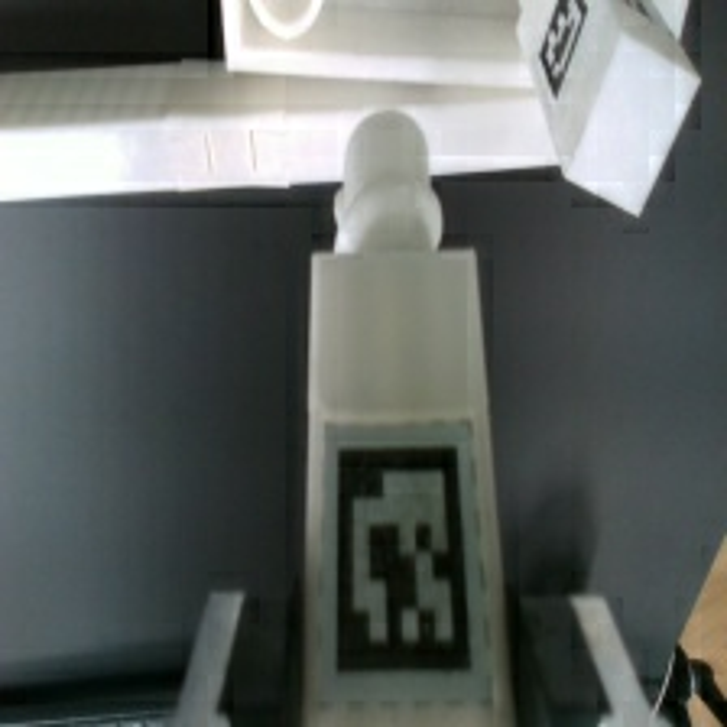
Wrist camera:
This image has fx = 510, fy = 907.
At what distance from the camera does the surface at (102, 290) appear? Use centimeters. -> 29.4 cm
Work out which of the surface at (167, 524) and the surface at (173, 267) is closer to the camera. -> The surface at (173, 267)
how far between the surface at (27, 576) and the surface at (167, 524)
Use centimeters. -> 11.6 cm
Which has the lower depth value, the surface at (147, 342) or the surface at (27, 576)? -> The surface at (147, 342)
